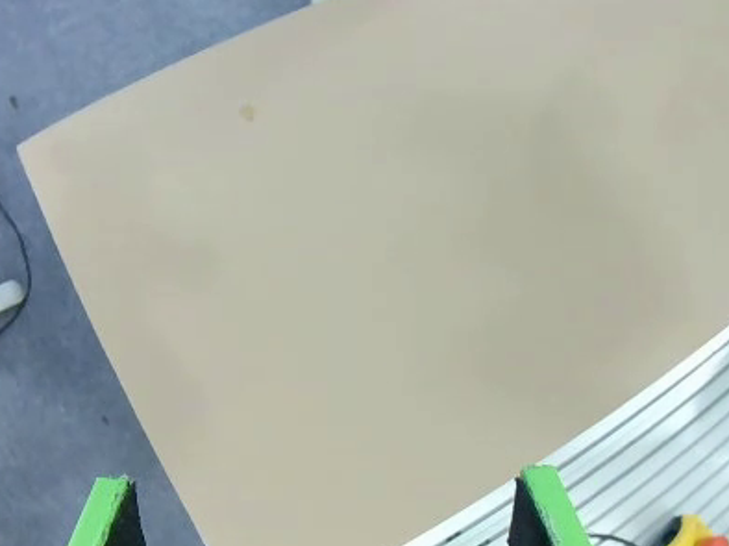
So how far away from us is pixel [557, 211] in this picture? Measure in m. Roughly is fine.
0.76 meters
Is pixel [702, 195] in front of pixel [8, 239], as seen from the camera?
yes
Can you tell how far pixel [52, 372] is from the camera? Measure in m. Roughly is fine.
1.50 meters
